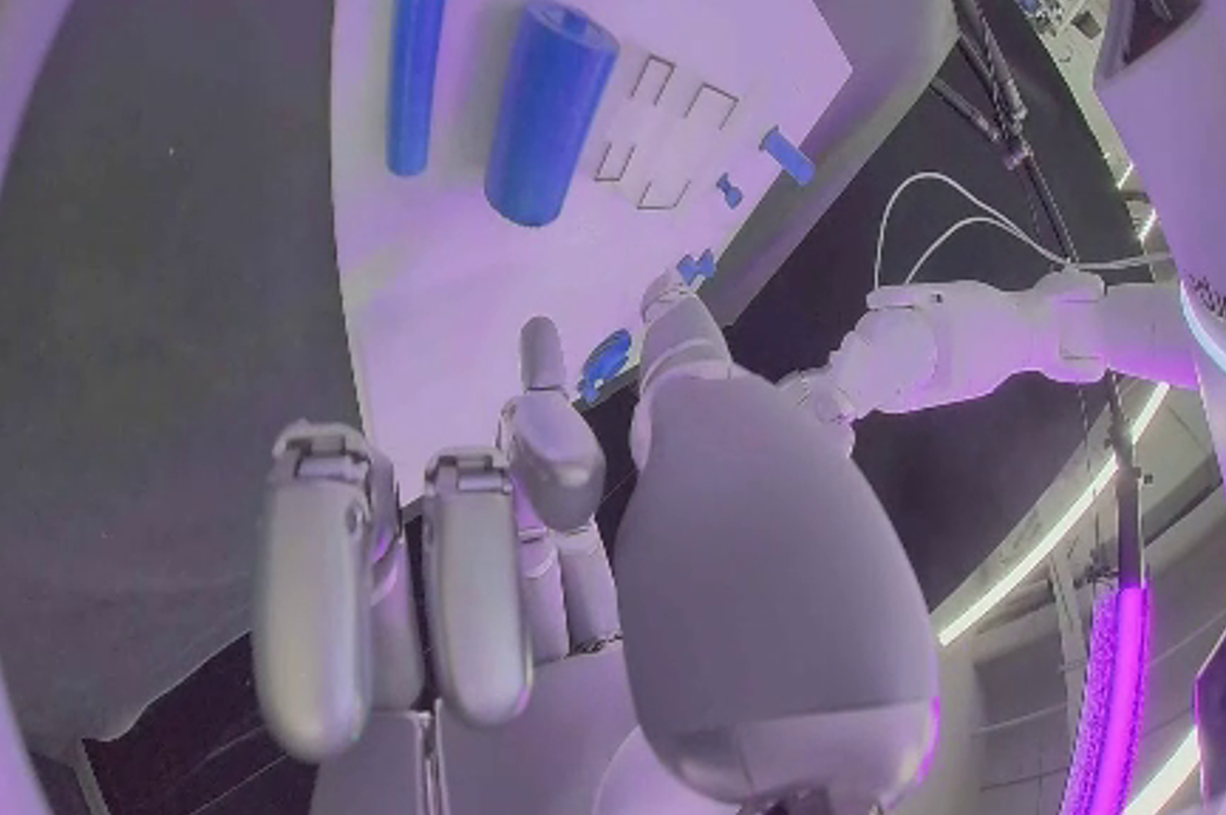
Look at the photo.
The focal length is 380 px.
Prompt: Measure longest side of the short blue cylinder located at x=562, y=58.
Response: 61mm

Prompt: Could you estimate how far the short blue cylinder located at x=562, y=58 is from the camera?
Response: 87mm

